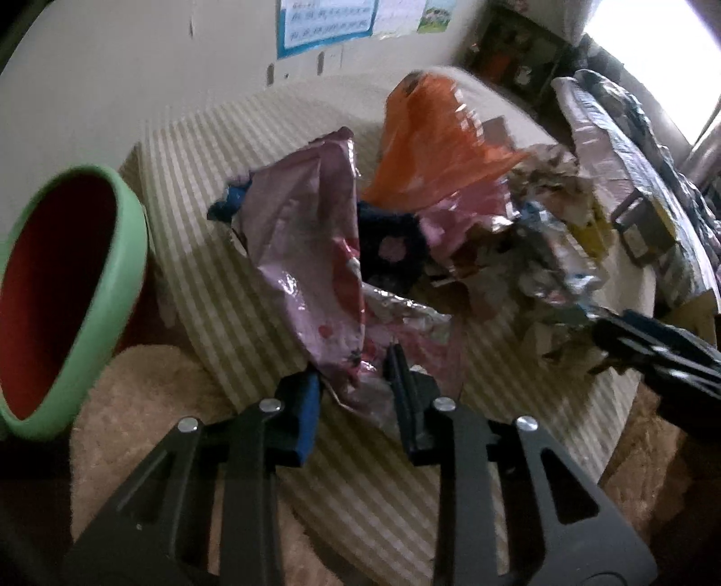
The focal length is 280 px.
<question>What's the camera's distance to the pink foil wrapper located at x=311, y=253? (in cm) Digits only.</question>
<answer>9.8</answer>
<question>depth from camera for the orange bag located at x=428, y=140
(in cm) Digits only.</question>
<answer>13.3</answer>
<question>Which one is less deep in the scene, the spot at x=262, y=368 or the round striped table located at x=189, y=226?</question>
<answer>spot at x=262, y=368</answer>
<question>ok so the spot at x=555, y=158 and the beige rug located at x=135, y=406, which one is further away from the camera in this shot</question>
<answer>spot at x=555, y=158</answer>
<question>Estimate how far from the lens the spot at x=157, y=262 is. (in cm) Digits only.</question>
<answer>15.1</answer>
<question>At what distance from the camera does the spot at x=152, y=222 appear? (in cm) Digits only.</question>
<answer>16.1</answer>
